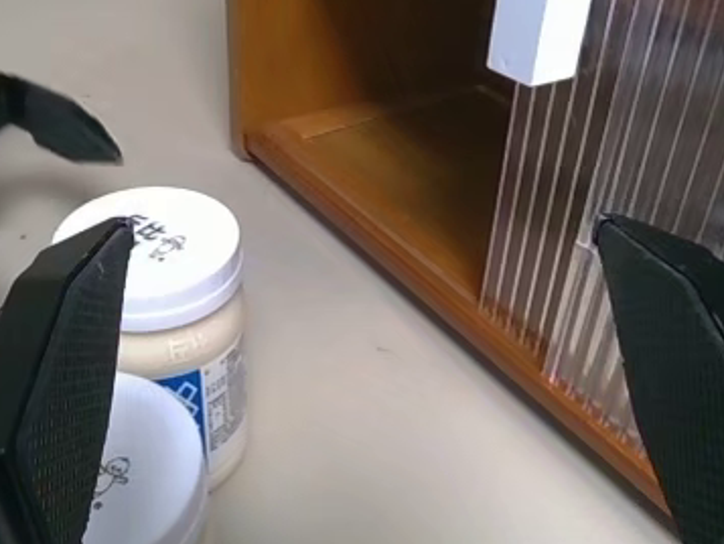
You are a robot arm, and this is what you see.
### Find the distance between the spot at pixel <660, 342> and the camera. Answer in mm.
roughly 93 mm

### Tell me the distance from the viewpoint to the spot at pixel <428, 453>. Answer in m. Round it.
roughly 0.29 m

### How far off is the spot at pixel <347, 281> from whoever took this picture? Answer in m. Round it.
roughly 0.36 m

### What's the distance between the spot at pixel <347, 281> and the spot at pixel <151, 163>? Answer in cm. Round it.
roughly 14 cm

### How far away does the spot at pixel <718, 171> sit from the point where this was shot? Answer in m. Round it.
roughly 0.21 m

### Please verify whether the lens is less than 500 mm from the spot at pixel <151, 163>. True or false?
true

